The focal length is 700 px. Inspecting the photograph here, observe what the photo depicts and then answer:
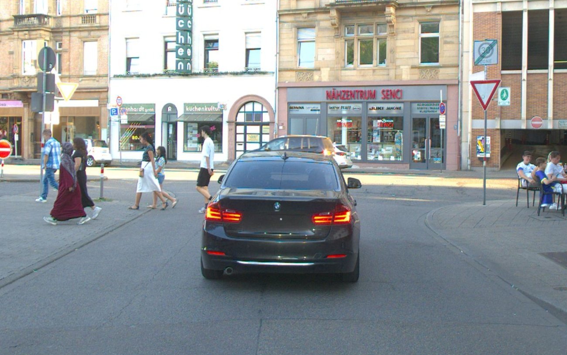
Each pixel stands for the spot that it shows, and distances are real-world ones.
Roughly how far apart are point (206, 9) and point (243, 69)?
437cm

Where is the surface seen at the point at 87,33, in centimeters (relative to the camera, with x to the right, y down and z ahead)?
(-1280, -894, 4652)

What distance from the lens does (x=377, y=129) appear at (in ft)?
130

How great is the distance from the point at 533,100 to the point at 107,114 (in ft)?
86.4

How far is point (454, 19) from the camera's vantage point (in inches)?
1451

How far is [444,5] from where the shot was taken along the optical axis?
36907 mm

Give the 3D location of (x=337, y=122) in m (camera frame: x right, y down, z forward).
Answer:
(3.27, -3.19, 42.60)

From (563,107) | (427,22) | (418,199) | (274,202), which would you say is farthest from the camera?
(427,22)

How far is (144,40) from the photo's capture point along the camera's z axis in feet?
146

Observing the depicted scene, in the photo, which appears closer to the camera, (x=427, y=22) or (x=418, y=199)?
(x=418, y=199)

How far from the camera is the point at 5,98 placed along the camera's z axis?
49.3 metres

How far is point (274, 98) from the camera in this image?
4119cm

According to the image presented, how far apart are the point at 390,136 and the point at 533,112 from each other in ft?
29.2

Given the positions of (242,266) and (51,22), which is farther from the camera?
(51,22)

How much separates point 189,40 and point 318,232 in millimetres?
36738

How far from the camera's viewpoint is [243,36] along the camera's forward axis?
41930 mm

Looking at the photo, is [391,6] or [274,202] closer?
[274,202]

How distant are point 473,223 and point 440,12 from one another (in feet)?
84.7

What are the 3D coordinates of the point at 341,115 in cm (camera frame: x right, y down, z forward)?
(329, -333, 3966)

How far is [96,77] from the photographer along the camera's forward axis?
46062 millimetres

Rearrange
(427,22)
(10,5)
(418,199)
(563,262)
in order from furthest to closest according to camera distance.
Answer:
(10,5) → (427,22) → (418,199) → (563,262)

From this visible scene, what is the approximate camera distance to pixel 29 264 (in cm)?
940

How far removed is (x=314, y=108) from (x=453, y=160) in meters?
8.60
